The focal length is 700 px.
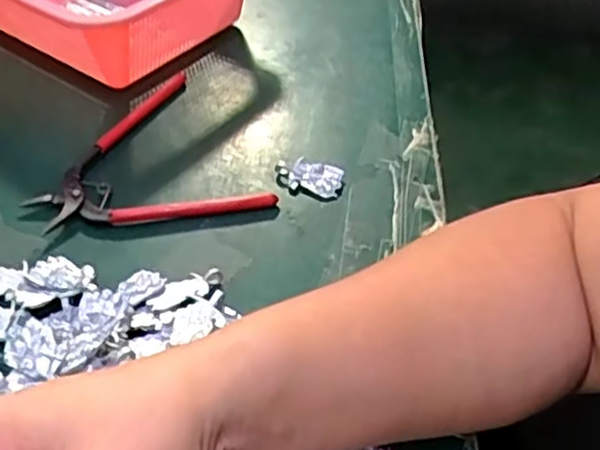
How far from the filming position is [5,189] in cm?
44.1

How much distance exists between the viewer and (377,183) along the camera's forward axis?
0.450m

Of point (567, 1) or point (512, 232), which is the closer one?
point (512, 232)

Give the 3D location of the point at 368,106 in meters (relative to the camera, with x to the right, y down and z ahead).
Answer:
(0.050, -0.086, 0.511)

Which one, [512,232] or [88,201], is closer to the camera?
[512,232]

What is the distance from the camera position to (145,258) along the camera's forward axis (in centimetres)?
40.5

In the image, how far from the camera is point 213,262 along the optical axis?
40.2 centimetres

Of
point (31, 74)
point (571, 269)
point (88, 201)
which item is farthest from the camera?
point (31, 74)

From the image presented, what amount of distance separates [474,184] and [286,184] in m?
1.423

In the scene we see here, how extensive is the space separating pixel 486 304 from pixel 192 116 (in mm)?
277

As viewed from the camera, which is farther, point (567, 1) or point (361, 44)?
point (567, 1)

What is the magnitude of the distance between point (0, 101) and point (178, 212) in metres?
0.189

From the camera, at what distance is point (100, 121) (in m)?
0.501

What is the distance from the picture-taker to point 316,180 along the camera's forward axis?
1.461 ft

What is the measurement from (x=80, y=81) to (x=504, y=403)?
384 millimetres

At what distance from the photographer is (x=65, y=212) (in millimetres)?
417

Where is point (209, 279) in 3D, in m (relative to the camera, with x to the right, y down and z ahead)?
(-0.050, 0.030, 0.384)

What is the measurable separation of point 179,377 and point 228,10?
0.406 m

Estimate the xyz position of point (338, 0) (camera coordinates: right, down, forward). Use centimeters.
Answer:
(3.4, -19.8, 62.0)

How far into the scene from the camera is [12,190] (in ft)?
1.443

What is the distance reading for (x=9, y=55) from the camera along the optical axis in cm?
55.8

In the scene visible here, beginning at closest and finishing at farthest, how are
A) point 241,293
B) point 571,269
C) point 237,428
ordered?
point 237,428, point 571,269, point 241,293

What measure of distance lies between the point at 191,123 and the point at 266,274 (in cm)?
14.8
